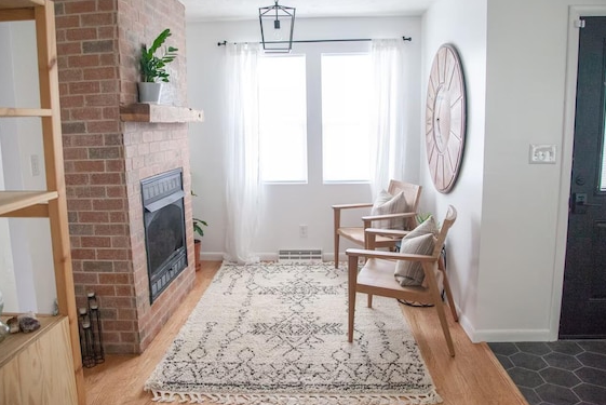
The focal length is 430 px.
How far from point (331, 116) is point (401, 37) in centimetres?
100

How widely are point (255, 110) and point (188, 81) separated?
77 cm

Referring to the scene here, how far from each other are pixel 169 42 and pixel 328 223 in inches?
90.0

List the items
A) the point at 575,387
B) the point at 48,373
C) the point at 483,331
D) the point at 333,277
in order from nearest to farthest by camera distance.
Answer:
the point at 48,373 → the point at 575,387 → the point at 483,331 → the point at 333,277

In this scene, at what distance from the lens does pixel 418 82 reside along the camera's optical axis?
419 cm

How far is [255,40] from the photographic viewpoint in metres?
4.14

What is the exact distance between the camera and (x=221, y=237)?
14.6 ft

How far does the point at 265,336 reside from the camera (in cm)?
283

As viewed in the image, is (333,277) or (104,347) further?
(333,277)

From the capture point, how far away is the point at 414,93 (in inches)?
165

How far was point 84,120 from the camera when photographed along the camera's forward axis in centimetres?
243

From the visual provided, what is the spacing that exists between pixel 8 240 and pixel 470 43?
2.85 meters

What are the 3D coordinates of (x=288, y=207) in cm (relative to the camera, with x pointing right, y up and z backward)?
(-15, -5, -441)

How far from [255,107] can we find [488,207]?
239cm

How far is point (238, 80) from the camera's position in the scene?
13.4 feet

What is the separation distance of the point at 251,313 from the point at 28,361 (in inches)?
78.5

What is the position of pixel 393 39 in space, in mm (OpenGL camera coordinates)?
(869, 1567, -4078)

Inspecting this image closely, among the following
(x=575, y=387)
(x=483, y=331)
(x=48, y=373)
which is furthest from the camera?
(x=483, y=331)

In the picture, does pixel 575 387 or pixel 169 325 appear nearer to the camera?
pixel 575 387

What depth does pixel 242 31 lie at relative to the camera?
412cm

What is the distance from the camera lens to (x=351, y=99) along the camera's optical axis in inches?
168

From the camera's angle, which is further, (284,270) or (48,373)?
(284,270)

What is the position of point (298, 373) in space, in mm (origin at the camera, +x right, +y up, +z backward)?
(-26, -959, -2422)
